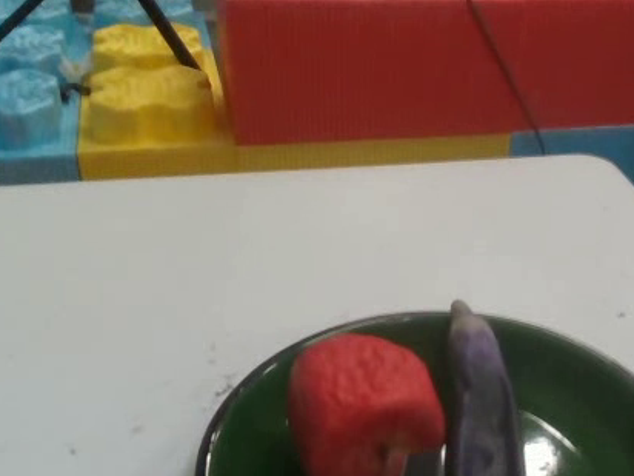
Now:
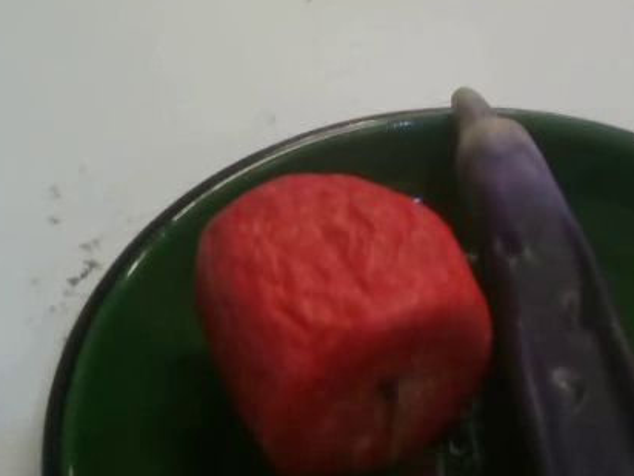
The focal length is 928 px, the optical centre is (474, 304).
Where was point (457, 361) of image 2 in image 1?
[422, 440]
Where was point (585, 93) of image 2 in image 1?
[550, 313]
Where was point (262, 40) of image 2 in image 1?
[348, 268]
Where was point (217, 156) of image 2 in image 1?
[310, 333]
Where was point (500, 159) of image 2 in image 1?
[470, 339]
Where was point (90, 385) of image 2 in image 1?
[223, 437]
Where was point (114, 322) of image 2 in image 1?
[240, 408]
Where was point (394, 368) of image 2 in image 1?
[385, 436]
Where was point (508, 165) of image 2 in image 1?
[474, 343]
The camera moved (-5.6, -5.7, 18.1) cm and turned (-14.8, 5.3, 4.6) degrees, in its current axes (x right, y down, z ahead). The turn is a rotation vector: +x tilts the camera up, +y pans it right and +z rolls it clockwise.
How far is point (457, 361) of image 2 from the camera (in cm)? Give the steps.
Same point in image 1: (422, 440)
Lens distortion: small
Without the rotation = (422, 440) rotated by (14.8, -5.3, -4.6) degrees = (337, 206)
Shift in y = 206 − 361 = -155 px
Pixels from centre = 206 − 304 = -98 px
Depth = (focal length × move down − pixels from centre × move ahead) / shift = (928 × (-5.7) − (-98) × 18.1) / (-155) = (-5289.6 − (-1773.8)) / (-155) = -3515.8 / (-155) = 22.7 cm
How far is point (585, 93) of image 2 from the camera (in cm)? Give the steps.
Same point in image 1: (550, 313)
Lens distortion: small
Without the rotation = (550, 313) rotated by (14.8, -5.3, -4.6) degrees = (455, 66)
Shift in x = 455 − 585 = -130 px
Pixels from centre = 455 − 474 = -19 px
Depth = (focal length × move right − pixels from centre × move ahead) / shift = (928 × (-5.6) − (-19) × 18.1) / (-130) = (-5196.8 − (-343.9)) / (-130) = -4852.9 / (-130) = 37.3 cm
